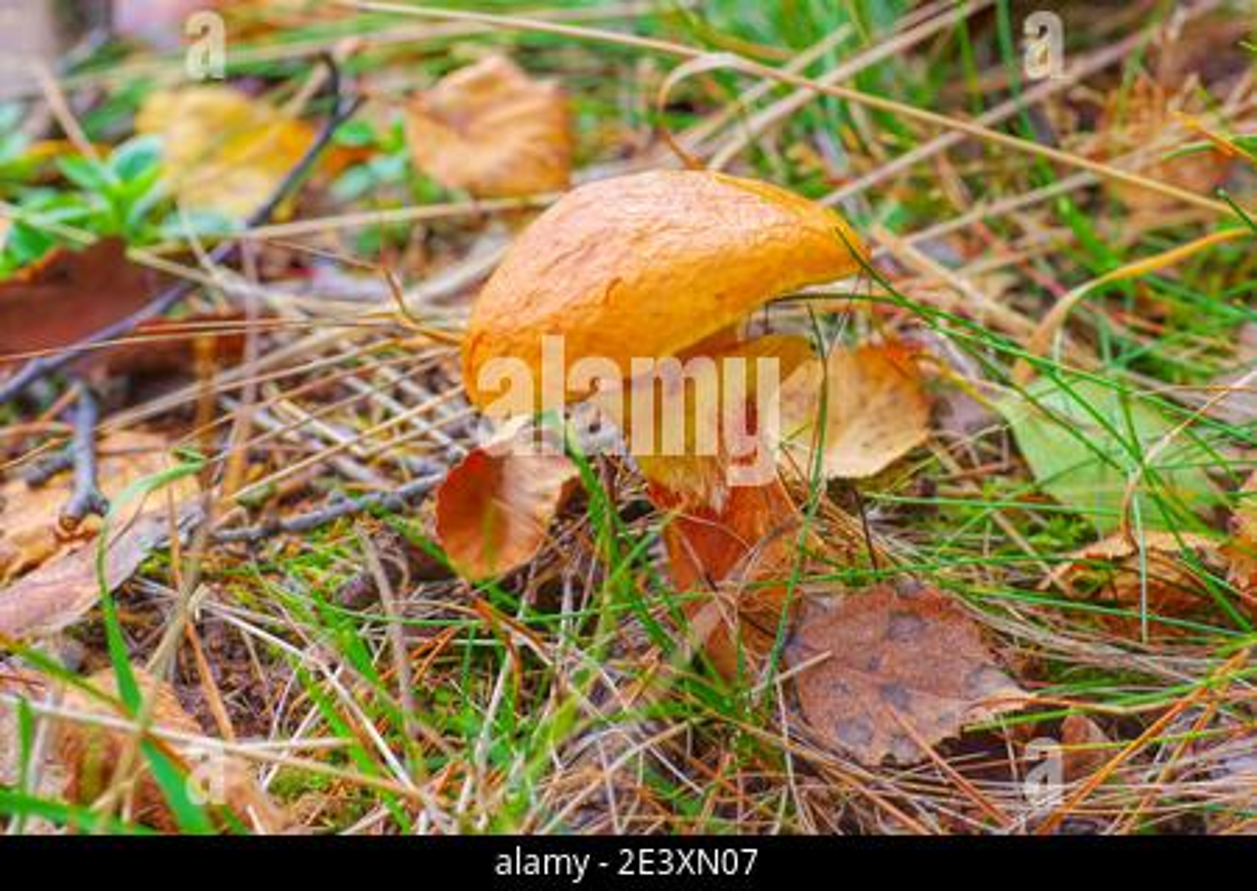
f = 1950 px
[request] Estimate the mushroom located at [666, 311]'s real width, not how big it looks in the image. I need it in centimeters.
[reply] 6.4 cm
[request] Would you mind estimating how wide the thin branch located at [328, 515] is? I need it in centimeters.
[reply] 0.3 cm
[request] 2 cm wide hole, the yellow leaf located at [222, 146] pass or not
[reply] nope
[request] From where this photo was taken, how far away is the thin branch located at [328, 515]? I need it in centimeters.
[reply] 38.6 cm
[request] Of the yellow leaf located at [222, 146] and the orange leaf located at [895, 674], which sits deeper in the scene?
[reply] the yellow leaf
